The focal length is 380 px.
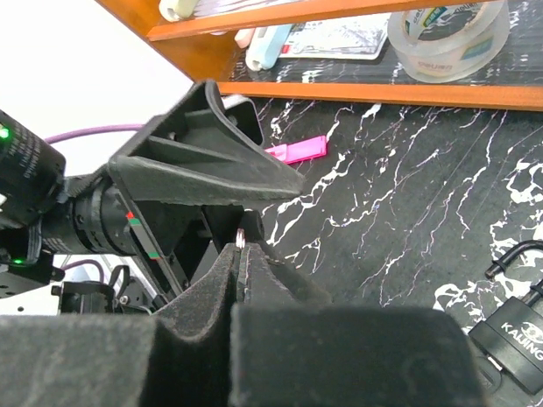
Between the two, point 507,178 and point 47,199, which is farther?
point 507,178

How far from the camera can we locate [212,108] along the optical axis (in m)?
0.207

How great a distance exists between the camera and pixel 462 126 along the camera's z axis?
1.301 feet

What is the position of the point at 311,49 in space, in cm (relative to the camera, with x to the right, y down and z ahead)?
(5.5, -21.6, 53.4)

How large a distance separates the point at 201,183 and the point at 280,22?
10.93 inches

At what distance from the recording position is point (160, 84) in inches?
28.59

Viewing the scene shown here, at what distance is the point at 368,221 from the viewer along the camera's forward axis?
0.417 metres

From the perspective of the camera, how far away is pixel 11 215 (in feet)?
0.682

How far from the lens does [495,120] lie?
1.247ft

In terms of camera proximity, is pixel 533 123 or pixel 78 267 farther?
pixel 78 267

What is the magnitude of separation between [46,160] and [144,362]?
21.7 centimetres

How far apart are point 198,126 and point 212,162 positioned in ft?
0.131

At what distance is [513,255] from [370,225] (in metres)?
0.136

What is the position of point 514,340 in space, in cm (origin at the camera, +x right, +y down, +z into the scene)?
(18.2, 10.2, 28.6)

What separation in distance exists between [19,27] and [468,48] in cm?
60.7

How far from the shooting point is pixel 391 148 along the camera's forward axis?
0.432 metres

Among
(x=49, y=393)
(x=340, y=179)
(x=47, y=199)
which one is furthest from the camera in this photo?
(x=340, y=179)

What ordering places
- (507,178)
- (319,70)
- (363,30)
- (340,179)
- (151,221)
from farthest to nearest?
(319,70), (363,30), (340,179), (507,178), (151,221)

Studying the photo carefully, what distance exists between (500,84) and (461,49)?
0.055m

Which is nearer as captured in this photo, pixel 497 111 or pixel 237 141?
pixel 237 141

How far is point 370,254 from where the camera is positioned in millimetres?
401

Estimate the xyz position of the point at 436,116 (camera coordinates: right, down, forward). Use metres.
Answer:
(0.179, -0.094, 0.416)

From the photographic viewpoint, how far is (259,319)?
33 mm
